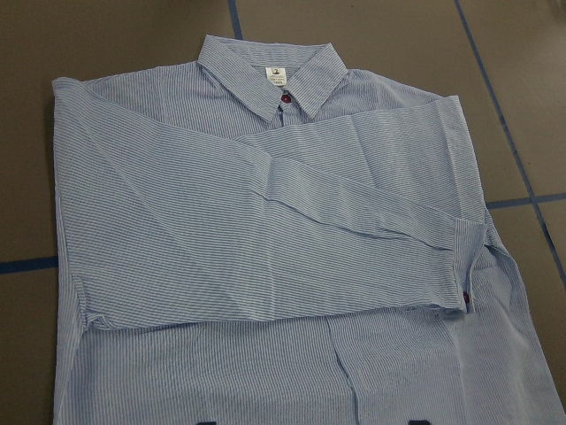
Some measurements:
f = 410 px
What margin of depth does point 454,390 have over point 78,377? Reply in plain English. Seen from the camera, point 454,390 lies further off than point 78,377 by about 11.2 centimeters.
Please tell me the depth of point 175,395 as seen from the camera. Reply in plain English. The distance from the camera to point 175,395 comes out to 35.1 centimeters.
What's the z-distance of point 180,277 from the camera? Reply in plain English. Point 180,277 is at a depth of 38.4 centimeters.
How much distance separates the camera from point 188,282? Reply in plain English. The camera sees point 188,282 at a depth of 38.5 centimeters.
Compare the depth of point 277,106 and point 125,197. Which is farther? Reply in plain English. Of point 277,106 and point 125,197, the more distant from the viewpoint is point 277,106.
